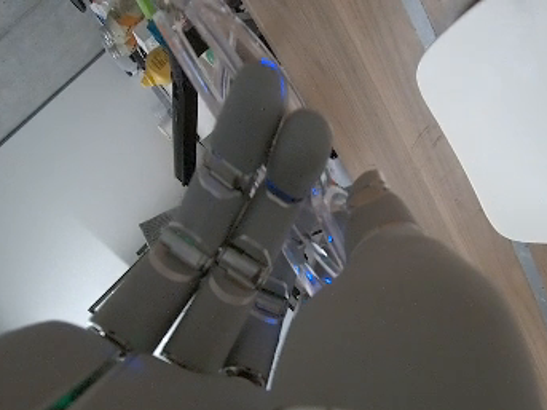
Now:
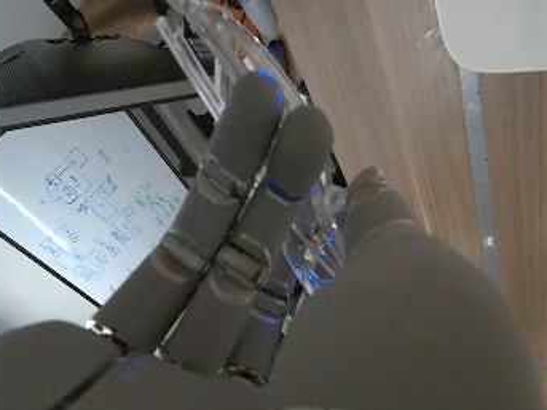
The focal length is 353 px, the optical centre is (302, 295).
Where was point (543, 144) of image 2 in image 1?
out of view
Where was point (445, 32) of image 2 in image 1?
[491, 219]
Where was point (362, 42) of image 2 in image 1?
[428, 209]
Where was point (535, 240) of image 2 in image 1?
out of view
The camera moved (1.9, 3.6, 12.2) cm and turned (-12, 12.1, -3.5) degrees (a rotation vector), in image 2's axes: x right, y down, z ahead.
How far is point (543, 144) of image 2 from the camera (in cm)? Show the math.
In image 1: out of view, so can't triangulate
Depth by eye ≈ 29.3 cm
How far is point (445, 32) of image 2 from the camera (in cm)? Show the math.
In image 1: (491, 219)
Lens distortion: small, but non-square pixels can throw off triangulation
Depth by eye ≈ 26.1 cm
